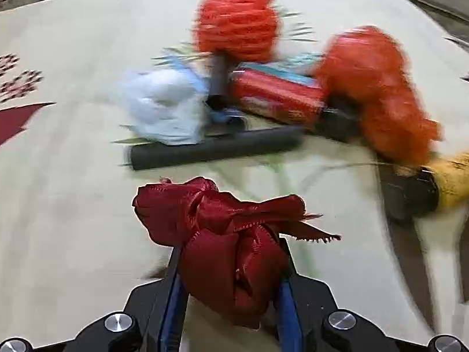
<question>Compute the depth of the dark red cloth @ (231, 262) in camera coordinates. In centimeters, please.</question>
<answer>around 9.8 cm</answer>
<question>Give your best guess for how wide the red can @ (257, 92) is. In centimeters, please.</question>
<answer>around 2.3 cm</answer>
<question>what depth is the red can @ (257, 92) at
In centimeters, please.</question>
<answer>around 19.1 cm</answer>
